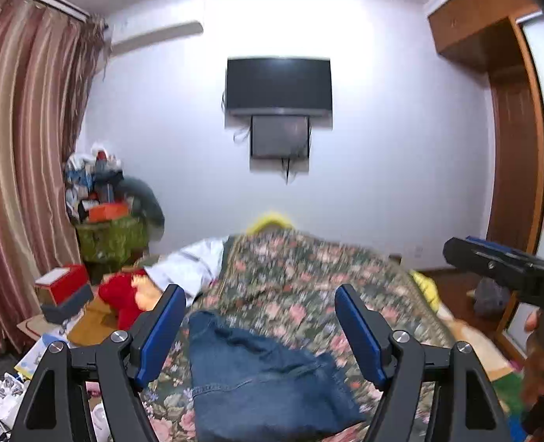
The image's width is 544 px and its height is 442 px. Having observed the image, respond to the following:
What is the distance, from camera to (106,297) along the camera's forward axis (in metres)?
0.556

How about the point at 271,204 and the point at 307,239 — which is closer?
the point at 307,239

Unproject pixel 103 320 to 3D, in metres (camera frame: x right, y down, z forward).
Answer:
(-0.548, 0.326, 0.596)

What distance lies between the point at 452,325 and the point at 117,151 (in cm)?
231.4

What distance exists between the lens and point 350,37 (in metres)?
1.426

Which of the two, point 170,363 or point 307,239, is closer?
point 170,363

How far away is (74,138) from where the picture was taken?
1458 millimetres

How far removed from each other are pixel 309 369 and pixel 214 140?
162.4 centimetres

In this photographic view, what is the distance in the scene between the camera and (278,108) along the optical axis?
1.542m

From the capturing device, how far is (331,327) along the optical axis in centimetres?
56.3

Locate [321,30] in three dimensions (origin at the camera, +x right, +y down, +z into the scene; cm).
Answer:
(40.5, -148.9, 142.0)

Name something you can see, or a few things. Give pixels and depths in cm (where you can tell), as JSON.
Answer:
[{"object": "white garment", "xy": [189, 267], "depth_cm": 83.7}, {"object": "floral bedspread", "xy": [318, 278]}, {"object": "folded jeans", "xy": [260, 376], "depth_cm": 35.2}]

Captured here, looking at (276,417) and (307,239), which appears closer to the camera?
(276,417)

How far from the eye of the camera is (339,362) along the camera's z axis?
44.7 cm

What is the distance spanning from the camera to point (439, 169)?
1.665 meters

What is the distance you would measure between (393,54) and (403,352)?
2.204 m

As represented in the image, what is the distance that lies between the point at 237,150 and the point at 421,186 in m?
1.501

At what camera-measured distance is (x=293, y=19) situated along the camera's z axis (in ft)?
4.593
